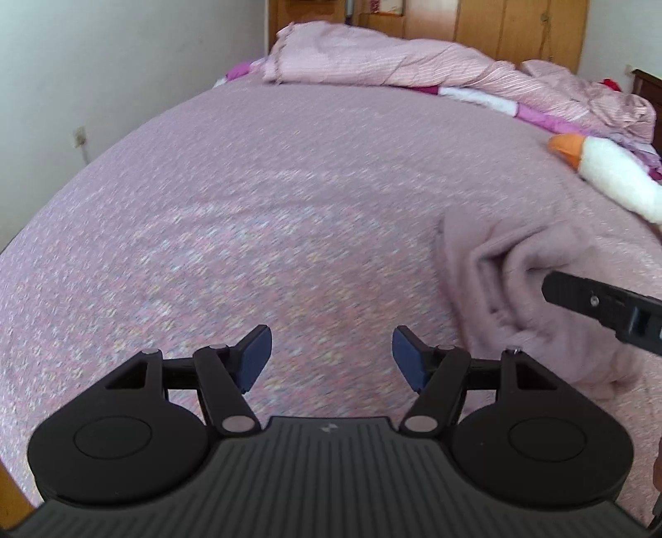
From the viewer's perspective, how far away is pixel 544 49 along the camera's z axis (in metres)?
1.69

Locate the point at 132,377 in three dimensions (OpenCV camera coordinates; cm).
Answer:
(-6.2, 3.6, 7.7)

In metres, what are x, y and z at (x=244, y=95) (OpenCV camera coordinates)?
(-0.240, -0.460, 0.748)

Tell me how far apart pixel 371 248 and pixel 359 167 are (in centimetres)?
18.4

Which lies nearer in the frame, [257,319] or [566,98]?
[257,319]

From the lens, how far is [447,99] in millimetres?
885

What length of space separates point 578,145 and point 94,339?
3.171 feet

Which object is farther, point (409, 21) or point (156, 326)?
point (409, 21)

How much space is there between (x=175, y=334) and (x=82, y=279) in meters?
0.16

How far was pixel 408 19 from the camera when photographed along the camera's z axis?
200.5cm

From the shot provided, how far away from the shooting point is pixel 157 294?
26.7cm

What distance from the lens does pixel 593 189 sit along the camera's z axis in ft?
1.74

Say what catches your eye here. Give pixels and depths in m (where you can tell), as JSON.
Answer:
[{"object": "rumpled pink quilt", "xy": [406, 62], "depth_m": 0.881}, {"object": "small dusty-pink knit garment", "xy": [534, 290]}, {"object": "floral pink bedspread", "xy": [269, 232], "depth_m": 0.336}, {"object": "white plush goose", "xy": [612, 174]}]

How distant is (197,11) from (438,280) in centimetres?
273.7

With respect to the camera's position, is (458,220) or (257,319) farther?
(458,220)

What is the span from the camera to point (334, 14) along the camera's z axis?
2402 mm

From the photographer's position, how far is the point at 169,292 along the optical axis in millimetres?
270

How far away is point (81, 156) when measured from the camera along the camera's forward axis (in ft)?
4.26
